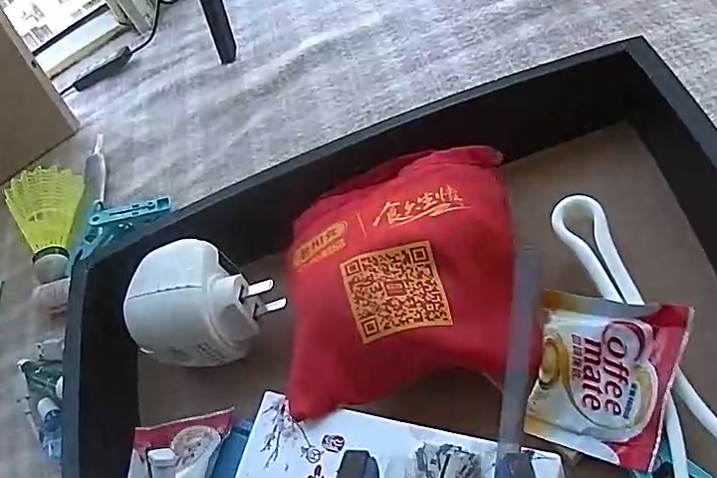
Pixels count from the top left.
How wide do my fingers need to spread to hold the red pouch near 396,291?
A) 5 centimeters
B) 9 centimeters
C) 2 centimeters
B
